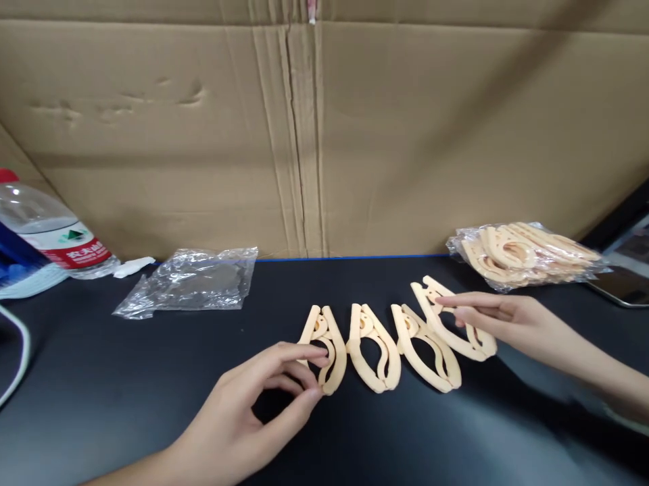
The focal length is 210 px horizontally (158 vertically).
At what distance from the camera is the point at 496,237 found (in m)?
0.37

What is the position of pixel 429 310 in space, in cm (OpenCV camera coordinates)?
(13.8, 11.7, 27.3)

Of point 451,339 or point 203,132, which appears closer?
point 451,339

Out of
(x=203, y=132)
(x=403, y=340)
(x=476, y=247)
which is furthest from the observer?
(x=476, y=247)

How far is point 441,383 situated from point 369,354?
0.08 metres

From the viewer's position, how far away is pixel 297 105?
0.29m

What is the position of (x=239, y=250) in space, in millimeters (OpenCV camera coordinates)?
(-172, 19, 448)

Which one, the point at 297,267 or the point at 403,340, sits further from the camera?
the point at 297,267

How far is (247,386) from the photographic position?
0.531ft

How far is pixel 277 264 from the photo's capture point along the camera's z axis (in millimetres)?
454

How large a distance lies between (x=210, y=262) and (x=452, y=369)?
16.86 inches

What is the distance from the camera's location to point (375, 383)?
0.22 m

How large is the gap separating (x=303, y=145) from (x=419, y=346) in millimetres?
399

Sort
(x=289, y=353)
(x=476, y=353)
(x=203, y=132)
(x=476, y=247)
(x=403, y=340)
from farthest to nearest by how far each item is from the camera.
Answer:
(x=476, y=247) → (x=203, y=132) → (x=403, y=340) → (x=476, y=353) → (x=289, y=353)

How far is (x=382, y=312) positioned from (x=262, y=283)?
0.20 m

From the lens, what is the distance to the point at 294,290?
346mm

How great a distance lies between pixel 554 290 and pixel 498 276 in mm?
145

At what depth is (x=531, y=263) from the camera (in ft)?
1.02

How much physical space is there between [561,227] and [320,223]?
0.53 metres

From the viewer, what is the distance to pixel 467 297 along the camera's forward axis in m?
0.25

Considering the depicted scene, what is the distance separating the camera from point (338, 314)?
30.9 centimetres

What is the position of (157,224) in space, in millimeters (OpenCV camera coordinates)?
(-311, -45, 421)

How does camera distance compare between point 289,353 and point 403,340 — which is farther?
point 403,340
